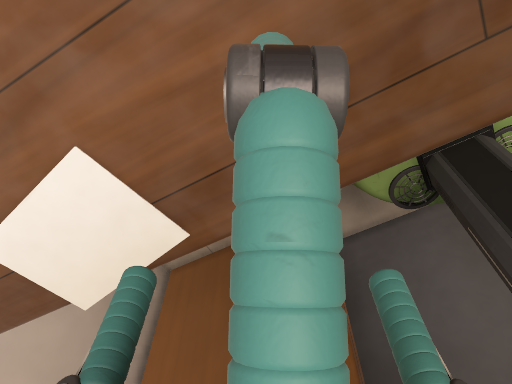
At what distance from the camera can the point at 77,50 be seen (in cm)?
25.3

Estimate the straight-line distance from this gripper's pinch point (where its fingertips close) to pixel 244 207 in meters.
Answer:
0.090

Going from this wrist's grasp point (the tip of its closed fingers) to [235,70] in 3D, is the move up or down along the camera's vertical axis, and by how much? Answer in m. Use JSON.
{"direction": "up", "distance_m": 0.026}

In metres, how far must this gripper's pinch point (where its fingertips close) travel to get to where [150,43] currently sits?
0.184

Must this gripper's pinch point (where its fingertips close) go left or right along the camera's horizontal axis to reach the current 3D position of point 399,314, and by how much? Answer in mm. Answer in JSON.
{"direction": "right", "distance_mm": 47}

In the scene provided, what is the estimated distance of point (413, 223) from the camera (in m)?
1.226

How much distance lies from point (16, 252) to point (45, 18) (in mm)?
240

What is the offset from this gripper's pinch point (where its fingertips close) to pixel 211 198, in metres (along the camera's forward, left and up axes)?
(0.196, 0.044, 0.005)

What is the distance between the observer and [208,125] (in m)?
0.286

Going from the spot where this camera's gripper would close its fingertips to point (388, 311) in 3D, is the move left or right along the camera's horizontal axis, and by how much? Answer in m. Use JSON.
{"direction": "right", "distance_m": 0.045}

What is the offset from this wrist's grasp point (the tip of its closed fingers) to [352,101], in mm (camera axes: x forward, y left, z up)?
(143, -71, 80)

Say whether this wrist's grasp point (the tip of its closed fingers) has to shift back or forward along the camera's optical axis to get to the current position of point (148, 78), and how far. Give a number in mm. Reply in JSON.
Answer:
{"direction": "forward", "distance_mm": 134}

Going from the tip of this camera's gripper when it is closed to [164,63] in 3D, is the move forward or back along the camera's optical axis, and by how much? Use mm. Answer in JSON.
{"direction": "forward", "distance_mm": 128}

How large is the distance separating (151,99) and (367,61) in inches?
6.44

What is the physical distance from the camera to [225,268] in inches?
49.83

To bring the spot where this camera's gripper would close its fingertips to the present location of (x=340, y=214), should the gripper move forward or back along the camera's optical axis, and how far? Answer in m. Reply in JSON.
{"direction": "back", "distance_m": 0.087}

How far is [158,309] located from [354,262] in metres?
0.727

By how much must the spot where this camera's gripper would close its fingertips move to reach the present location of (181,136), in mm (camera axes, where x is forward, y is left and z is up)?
(161, 64, 56)

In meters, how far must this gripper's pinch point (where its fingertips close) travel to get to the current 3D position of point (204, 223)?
0.221

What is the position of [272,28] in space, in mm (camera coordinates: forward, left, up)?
(245, -11, 112)
